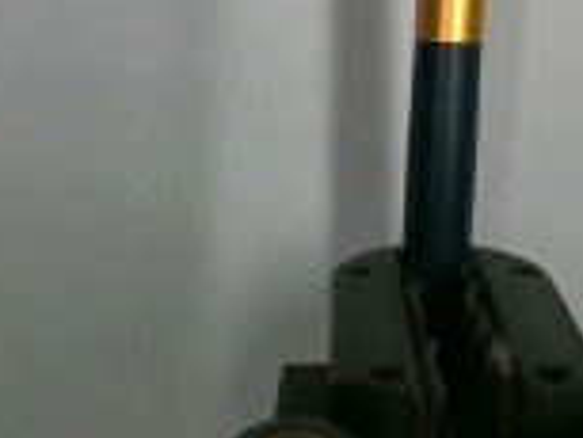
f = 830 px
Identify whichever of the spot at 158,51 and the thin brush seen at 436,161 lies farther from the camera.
Looks like the spot at 158,51.
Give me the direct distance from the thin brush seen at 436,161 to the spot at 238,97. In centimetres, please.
The distance is about 4.3 centimetres.
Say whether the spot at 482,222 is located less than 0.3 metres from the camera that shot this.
yes
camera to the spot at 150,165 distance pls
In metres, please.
I'd say 0.120 metres.
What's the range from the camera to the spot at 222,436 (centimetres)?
It's about 12.6 centimetres away.
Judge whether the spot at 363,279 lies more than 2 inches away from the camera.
yes
